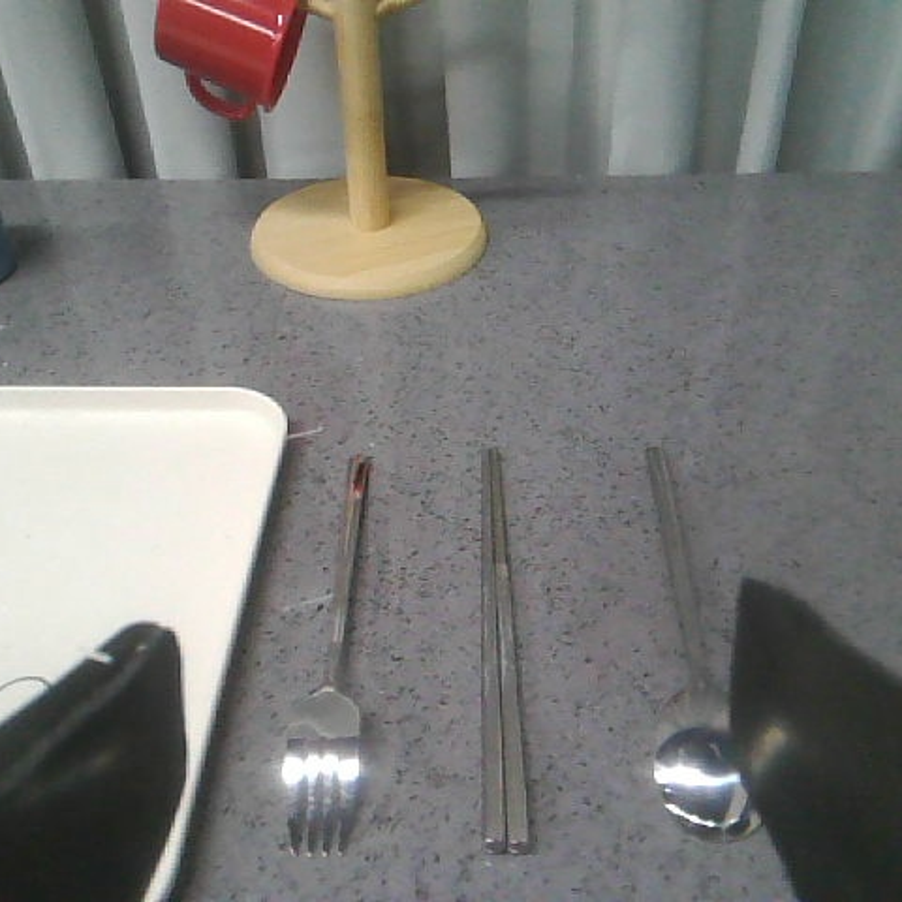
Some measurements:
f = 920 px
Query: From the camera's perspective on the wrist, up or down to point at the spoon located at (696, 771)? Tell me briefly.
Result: Looks like down.
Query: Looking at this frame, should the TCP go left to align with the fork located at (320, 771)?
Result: Yes
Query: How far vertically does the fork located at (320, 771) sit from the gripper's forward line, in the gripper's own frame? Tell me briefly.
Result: Offset is 0.137 metres down.
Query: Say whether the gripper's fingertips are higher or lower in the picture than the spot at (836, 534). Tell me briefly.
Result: The gripper's fingertips are lower in the picture.
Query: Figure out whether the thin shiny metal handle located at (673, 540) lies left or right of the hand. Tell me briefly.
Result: Right!
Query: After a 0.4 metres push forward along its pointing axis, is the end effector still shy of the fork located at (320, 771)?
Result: No
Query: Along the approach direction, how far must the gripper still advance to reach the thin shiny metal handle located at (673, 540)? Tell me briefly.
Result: I'd say 0.243 metres.
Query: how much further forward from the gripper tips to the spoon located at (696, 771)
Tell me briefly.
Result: Estimated 0.148 metres.
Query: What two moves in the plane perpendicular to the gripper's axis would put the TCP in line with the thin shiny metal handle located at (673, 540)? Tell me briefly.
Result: Move the gripper 0.089 metres right and 0.105 metres down.
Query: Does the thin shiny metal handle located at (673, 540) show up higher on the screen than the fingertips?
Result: Yes.
